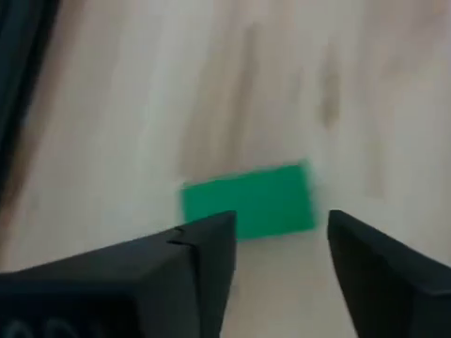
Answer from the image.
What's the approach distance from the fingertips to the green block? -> 3 centimetres.
